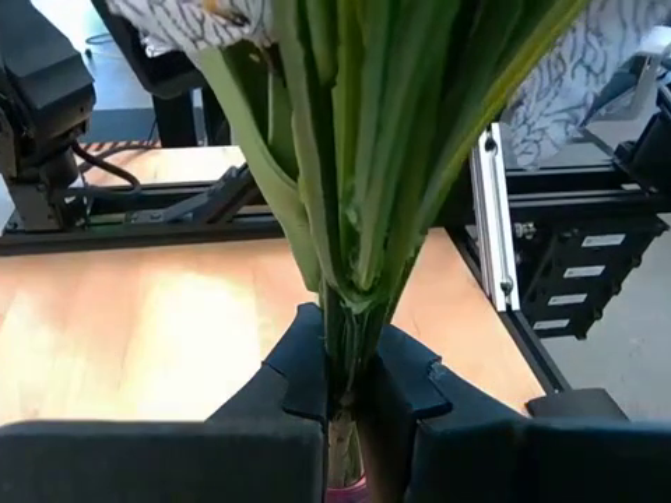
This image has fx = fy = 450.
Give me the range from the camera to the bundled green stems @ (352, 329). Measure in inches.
~3.1in
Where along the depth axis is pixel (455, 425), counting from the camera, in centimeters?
~5.7cm
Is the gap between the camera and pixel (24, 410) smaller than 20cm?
no
